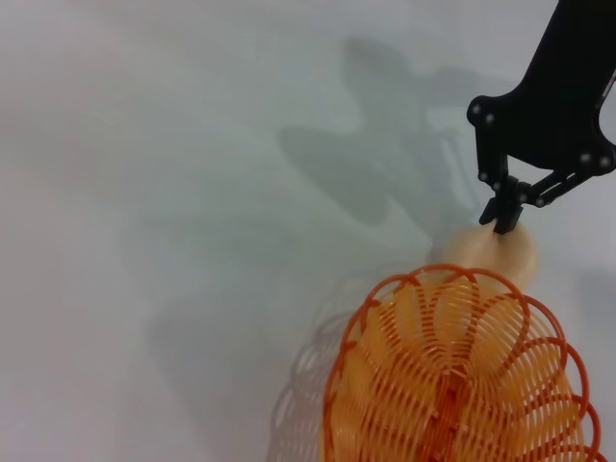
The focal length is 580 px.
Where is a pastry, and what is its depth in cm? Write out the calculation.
Position in the image: (496, 255)
Endpoints: (459, 233), (537, 263)
Size in the image = √((537 − 459)² + (263 − 233)²) = 84 px
Real size ≈ 5.3 cm
Distance from the camera = focal length × real size ÷ size in the image = 580 × 5.3 ÷ 84 = 36.6 cm
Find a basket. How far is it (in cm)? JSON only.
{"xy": [453, 371], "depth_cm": 32.1}
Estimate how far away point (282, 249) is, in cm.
36.6
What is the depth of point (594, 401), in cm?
35.8
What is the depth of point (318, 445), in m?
0.29
